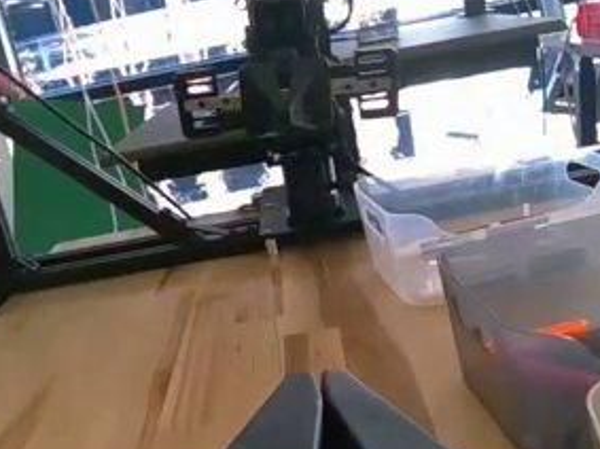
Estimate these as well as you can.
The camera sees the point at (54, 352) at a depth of 597 millimetres.
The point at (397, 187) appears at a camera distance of 688 millimetres.
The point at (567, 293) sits 465 millimetres from the camera.
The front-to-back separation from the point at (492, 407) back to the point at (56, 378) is 150 millimetres.
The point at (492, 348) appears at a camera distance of 363 millimetres.
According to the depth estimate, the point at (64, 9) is 3669 millimetres from the camera.
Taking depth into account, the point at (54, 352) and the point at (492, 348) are 401 millimetres apart.
